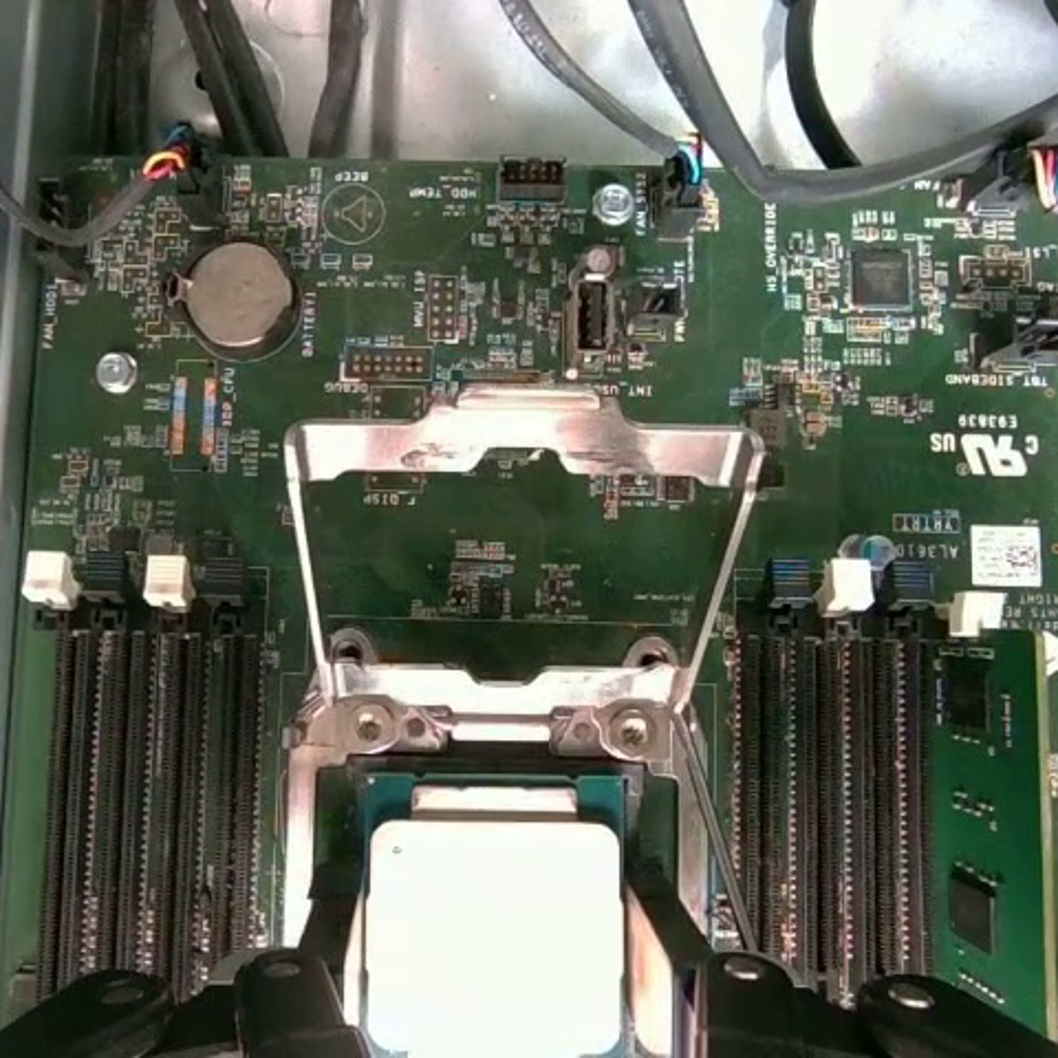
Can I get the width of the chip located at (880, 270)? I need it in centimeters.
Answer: 1.1 centimeters
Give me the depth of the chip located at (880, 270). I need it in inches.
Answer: 6.6 inches
